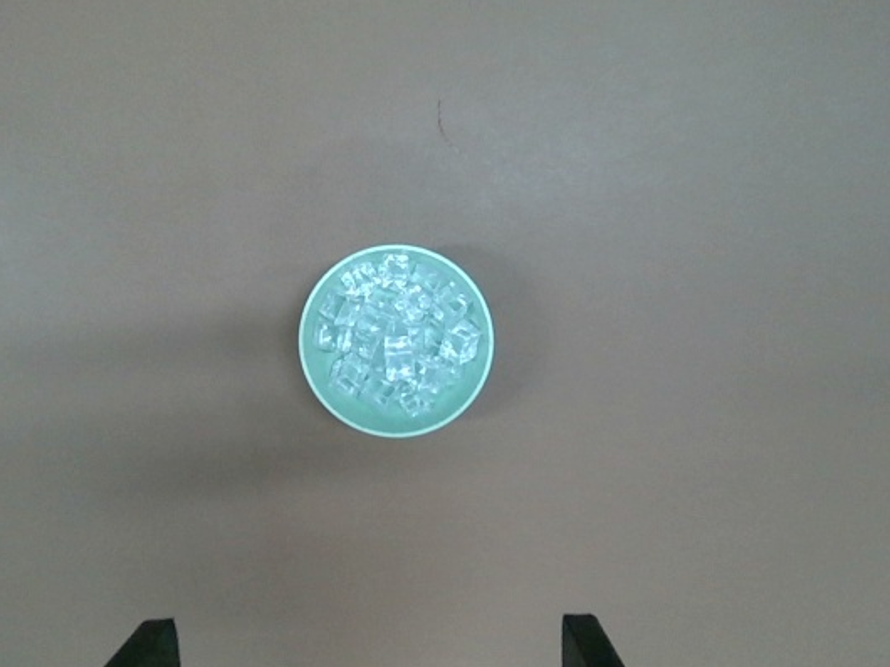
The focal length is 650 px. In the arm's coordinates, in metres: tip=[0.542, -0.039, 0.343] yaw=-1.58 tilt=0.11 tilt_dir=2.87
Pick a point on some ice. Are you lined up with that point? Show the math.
Ice: at (395, 343)
Where the gripper would land: (406, 377)
Error right in the image: about -0.007 m
Error up in the image: about 0.025 m
Image right, in the arm's axes = (cos(yaw), sin(yaw)) = (cos(-1.58), sin(-1.58)) = (-0.009, -1.000)
Image up, in the arm's axes = (-sin(yaw), cos(yaw)) = (1.000, -0.009)
Move = error right * image right + error up * image up = -0.007 * (-0.009, -1.000) + 0.025 * (1.000, -0.009) = (0.025, 0.007) m
New position = tip + move = (0.542, -0.039) + (0.025, 0.007) = (0.567, -0.032) m
Distance to move = sqrt(0.025^2 + 0.007^2) = 0.026 m
Lined up (within 0.02 m)? 0.026 >= 0.02, so no
